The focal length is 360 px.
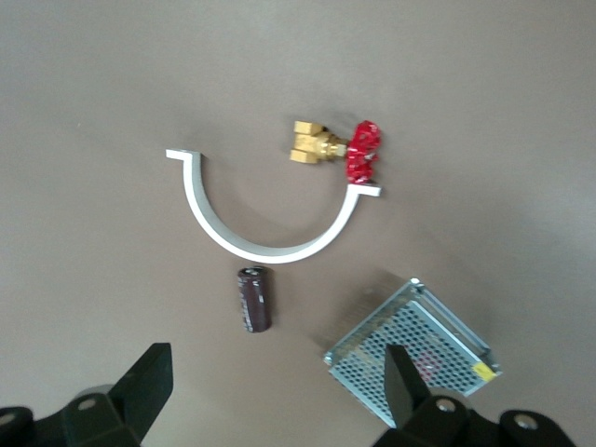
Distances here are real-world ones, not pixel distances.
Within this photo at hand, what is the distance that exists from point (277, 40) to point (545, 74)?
21.7 centimetres

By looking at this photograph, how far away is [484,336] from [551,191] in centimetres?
14.5

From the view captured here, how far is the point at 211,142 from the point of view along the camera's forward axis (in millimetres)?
347

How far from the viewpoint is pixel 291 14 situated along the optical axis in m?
0.303

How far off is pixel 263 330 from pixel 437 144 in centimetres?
23.9

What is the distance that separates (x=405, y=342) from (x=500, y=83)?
229mm

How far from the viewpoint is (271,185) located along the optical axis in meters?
0.346

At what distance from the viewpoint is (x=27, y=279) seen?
1.451ft

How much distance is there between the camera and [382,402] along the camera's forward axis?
1.129ft

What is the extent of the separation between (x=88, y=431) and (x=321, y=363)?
1.050 feet

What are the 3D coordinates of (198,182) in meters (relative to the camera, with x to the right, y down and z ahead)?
(-0.100, -0.044, 0.354)

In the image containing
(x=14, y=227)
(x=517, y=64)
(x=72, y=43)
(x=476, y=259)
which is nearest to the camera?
(x=517, y=64)

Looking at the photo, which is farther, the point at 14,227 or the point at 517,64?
the point at 14,227

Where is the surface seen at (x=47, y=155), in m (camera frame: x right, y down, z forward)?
(-0.277, -0.079, 0.389)

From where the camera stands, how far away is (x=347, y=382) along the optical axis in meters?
0.347

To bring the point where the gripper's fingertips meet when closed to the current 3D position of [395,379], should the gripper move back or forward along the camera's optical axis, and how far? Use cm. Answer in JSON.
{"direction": "back", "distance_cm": 3.2}

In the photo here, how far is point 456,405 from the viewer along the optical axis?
0.340 feet

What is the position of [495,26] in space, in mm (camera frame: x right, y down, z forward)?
(150, -155, 275)

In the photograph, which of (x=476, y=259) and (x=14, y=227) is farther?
(x=14, y=227)

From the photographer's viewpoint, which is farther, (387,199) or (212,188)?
(212,188)

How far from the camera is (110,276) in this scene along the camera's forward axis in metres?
0.415

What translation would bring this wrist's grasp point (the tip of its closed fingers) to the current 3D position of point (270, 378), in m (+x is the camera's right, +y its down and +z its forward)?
(-0.024, 0.108, 0.241)

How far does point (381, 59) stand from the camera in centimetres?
29.8

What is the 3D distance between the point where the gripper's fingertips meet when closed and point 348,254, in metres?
0.196

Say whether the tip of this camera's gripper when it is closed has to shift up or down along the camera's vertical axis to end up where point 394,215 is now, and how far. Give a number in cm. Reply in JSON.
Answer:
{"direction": "up", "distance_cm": 7.3}

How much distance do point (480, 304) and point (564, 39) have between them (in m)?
0.225

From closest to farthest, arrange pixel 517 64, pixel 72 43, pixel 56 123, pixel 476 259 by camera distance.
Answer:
pixel 517 64 < pixel 476 259 < pixel 72 43 < pixel 56 123
